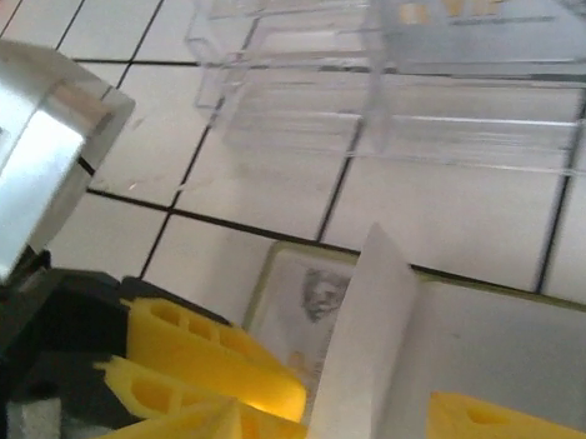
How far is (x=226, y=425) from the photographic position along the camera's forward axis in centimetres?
8.2

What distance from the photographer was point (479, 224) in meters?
0.204

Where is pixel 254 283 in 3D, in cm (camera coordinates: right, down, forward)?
(-1.9, 3.1, 24.3)

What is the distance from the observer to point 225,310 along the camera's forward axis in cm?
24.5

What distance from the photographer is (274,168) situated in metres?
0.266

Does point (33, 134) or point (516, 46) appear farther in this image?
point (516, 46)

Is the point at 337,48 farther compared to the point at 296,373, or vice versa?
the point at 337,48

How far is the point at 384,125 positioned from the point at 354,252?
2.60 inches

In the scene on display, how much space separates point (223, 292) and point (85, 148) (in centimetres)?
15.7

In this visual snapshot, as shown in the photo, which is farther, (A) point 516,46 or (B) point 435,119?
(B) point 435,119

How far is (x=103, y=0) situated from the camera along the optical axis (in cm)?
41.9

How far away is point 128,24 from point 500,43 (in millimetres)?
295

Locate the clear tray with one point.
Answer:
(297, 48)

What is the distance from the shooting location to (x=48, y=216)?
103 millimetres

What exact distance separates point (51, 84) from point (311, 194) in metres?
0.165

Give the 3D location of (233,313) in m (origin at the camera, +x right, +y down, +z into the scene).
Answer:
(-0.029, 0.046, 0.242)

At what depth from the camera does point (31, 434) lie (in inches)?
4.00

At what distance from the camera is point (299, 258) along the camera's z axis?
234mm
